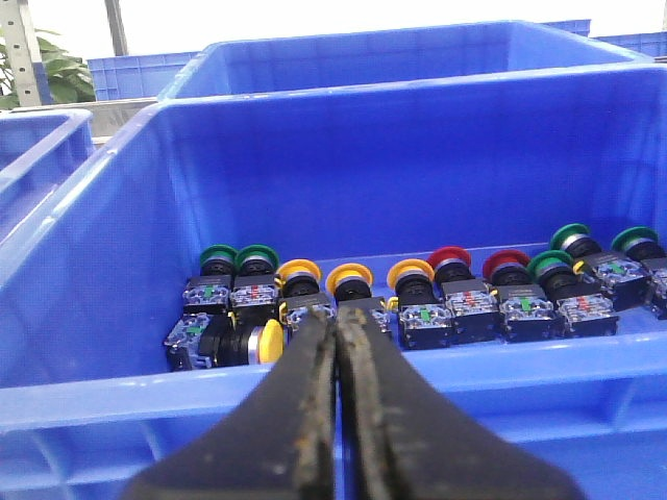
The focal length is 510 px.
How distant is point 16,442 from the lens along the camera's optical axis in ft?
0.481

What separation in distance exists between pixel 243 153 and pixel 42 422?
31.5cm

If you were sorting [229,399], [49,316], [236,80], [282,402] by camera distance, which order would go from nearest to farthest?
1. [282,402]
2. [229,399]
3. [49,316]
4. [236,80]

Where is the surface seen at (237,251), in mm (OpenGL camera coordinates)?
(-85, -22, -445)

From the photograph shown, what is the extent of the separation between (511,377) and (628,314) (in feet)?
1.019

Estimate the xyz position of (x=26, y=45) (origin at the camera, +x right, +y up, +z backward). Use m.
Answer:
(-0.702, 0.414, -1.175)

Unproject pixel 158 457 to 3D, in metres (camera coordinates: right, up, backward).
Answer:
(-0.050, -0.065, -0.146)

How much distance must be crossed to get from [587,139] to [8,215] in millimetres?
428

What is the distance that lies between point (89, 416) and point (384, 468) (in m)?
0.097

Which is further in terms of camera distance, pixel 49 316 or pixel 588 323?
pixel 588 323

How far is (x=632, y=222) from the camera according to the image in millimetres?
465

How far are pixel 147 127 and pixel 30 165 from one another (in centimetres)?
8.3

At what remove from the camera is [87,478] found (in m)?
0.150

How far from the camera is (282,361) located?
0.094 meters

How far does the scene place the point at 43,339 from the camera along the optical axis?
0.704 ft

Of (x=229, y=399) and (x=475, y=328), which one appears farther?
(x=475, y=328)

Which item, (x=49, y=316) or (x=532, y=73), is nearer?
(x=49, y=316)

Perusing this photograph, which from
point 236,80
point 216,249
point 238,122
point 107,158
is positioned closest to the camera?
point 107,158

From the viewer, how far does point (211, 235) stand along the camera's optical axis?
0.457m

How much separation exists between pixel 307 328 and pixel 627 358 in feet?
0.300

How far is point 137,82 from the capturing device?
1407mm

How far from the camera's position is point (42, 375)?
212 millimetres

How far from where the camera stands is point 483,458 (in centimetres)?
6.1
